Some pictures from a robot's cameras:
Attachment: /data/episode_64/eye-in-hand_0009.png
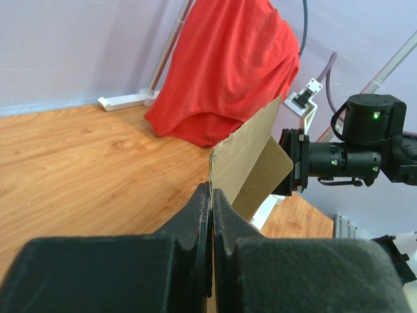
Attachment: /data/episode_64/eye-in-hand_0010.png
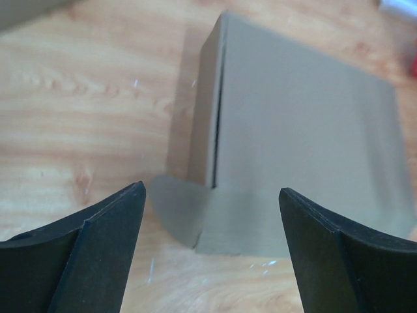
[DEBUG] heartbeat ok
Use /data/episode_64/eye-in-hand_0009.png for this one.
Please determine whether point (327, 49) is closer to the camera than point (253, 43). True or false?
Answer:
False
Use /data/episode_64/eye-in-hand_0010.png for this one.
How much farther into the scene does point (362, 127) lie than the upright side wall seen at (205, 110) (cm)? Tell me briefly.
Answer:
That's about 5.2 cm.
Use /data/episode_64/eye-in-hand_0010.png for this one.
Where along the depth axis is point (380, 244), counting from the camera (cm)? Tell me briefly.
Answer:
6.9 cm.
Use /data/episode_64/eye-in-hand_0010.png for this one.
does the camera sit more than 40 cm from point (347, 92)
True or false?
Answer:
False
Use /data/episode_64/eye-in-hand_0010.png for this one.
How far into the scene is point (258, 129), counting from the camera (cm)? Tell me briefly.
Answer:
23.1 cm or so.
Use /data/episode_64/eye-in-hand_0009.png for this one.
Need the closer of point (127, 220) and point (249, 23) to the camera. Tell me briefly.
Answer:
Point (127, 220).
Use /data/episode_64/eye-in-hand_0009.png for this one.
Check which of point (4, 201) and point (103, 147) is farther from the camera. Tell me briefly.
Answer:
Point (103, 147) is farther.
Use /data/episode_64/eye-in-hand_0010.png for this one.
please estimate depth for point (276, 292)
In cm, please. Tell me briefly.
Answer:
27.4 cm, roughly.
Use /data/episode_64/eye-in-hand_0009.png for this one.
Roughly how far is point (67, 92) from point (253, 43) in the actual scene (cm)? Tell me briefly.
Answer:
Roughly 44.9 cm.
